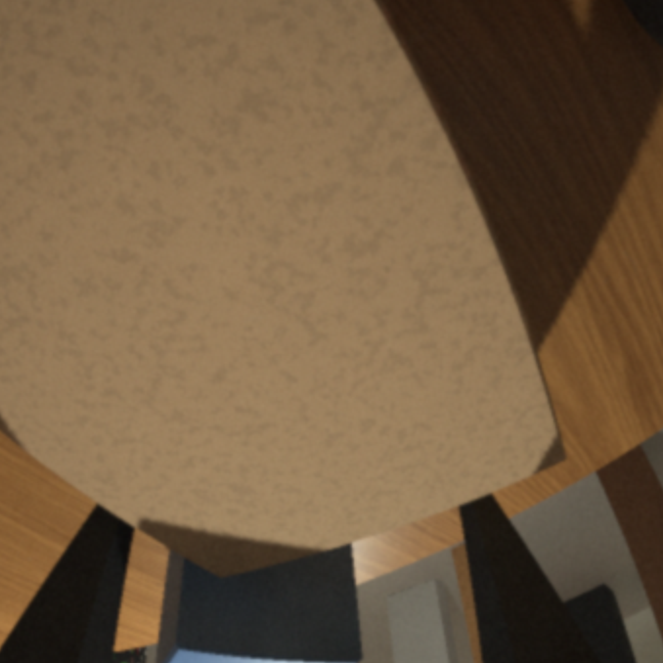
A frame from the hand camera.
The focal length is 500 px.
**How far away is the block near <261, 624> from the hand's fingertips?**
I estimate 0.035 m.

**Relative to where the hand is now, is the box near <135, 184> left or right?**
For the box near <135, 184>, it's left.

